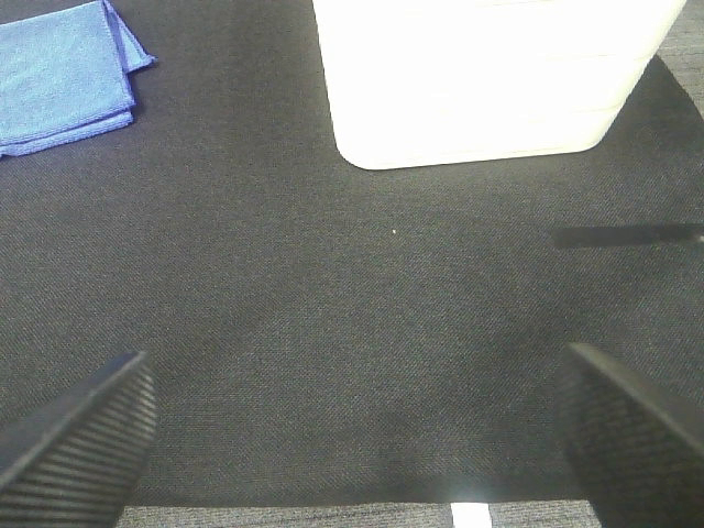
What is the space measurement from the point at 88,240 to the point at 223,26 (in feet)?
0.871

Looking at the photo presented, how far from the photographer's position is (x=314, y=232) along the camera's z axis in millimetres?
409

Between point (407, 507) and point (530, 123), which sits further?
point (530, 123)

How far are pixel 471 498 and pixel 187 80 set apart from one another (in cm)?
41.1

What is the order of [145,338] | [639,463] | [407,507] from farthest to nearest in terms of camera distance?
[145,338] → [407,507] → [639,463]

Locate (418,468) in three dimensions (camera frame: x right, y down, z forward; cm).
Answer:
(3.8, 12.7, 31.6)

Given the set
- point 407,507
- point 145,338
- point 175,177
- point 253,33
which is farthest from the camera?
point 253,33

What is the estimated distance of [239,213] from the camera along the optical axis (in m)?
0.419

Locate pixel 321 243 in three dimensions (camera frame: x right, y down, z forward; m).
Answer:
(-0.022, -0.001, 0.403)

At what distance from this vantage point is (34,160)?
447 mm

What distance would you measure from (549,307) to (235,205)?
23.9cm

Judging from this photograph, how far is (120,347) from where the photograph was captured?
1.173 feet

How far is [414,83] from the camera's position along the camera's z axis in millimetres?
355

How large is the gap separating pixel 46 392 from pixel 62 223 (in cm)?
13.1

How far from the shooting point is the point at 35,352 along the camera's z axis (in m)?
0.356

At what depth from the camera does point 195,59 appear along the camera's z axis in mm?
520

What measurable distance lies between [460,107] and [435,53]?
0.056 metres

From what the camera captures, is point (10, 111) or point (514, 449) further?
point (10, 111)

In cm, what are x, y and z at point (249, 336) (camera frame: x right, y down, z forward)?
(-6.8, 6.0, 36.2)

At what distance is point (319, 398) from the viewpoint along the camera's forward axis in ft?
1.111

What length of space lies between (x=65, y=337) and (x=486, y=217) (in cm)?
30.3

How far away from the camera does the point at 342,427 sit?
0.329m

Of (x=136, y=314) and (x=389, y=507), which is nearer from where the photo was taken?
(x=389, y=507)
